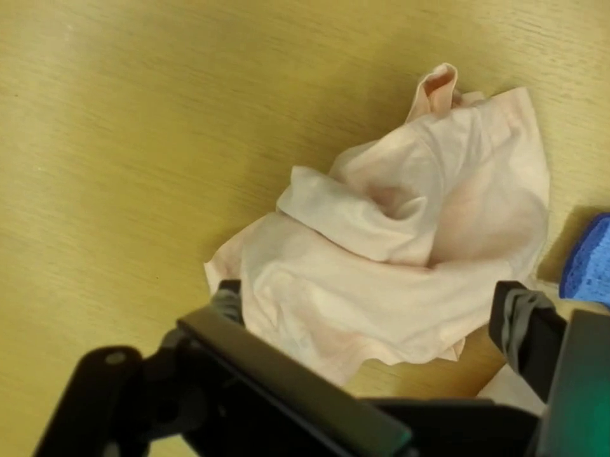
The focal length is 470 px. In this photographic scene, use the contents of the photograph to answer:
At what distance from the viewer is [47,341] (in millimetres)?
407

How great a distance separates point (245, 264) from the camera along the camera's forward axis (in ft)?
0.982

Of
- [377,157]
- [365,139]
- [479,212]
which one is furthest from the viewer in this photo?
[365,139]

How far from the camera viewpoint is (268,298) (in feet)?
0.973

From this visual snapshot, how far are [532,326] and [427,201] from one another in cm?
14.3

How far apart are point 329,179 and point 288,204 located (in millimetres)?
29

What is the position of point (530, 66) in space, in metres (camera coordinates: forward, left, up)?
(0.328, -0.154, 0.111)

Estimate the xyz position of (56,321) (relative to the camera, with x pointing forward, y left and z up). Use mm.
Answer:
(403, 221, -83)

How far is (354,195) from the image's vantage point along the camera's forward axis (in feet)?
0.889

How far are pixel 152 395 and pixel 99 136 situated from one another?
313 millimetres

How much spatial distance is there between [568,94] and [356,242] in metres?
0.193

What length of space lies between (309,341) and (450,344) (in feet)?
0.346

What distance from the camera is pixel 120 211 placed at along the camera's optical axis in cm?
37.6

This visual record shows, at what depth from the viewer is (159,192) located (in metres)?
0.369

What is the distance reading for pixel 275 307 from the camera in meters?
0.298

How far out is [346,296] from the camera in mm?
286

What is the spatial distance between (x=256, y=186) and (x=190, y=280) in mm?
97

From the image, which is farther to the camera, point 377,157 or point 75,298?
point 75,298

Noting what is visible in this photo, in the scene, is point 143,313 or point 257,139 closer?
point 257,139

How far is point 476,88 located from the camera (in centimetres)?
33.4

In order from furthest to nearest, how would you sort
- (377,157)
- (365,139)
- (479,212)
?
(365,139), (479,212), (377,157)

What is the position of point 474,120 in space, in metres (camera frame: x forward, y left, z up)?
(0.286, -0.102, 0.065)

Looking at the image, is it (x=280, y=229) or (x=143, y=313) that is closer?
(x=280, y=229)
